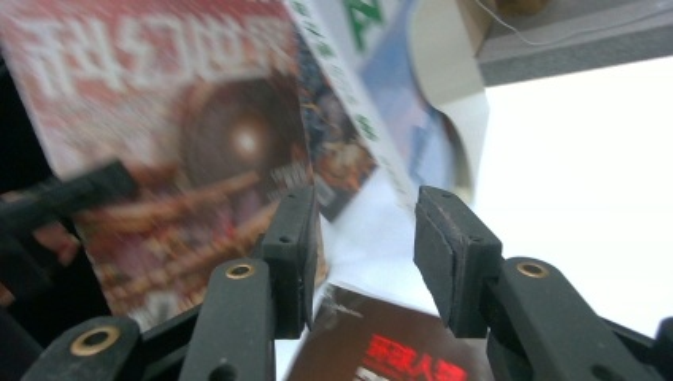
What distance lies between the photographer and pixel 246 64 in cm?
25.5

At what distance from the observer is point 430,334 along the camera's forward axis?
260mm

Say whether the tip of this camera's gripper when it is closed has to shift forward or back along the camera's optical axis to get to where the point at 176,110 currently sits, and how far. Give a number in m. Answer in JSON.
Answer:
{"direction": "forward", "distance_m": 0.116}

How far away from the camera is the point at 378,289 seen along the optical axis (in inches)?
12.51

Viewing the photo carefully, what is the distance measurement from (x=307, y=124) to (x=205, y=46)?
0.15 m

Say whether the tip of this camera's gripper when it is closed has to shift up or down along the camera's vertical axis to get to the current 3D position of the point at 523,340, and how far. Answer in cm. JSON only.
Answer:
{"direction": "down", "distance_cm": 1.8}

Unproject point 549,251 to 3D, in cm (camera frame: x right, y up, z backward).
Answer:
(16.1, -4.6, -25.7)

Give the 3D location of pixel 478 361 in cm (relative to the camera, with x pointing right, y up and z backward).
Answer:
(9.6, -11.5, -23.2)

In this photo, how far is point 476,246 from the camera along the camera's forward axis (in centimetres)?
7.0

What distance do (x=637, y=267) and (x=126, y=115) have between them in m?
0.34

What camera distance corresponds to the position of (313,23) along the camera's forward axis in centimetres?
17.1

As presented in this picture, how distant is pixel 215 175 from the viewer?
0.26 meters

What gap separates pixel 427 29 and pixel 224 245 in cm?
23.1

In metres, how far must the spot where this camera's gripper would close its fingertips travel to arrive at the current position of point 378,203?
0.28

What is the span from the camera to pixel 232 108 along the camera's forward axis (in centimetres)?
25.6

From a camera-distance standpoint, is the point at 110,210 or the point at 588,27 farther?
the point at 588,27

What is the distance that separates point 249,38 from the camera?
25.1 cm

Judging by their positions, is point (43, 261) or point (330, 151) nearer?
point (43, 261)

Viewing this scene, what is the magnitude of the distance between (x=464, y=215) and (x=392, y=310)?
0.23 metres

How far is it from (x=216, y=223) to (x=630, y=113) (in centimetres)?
35.8

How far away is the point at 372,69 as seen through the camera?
0.20m

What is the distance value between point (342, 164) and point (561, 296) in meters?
0.35

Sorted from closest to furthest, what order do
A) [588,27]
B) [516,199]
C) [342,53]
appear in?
[342,53] < [516,199] < [588,27]

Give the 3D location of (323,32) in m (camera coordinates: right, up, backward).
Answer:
(-0.007, 0.080, -0.174)

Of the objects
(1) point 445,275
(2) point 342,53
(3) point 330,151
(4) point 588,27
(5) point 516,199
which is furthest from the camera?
(4) point 588,27

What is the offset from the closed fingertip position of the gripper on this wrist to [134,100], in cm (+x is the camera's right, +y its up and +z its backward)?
(-13.5, 6.3, -10.1)

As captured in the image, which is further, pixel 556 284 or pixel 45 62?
pixel 45 62
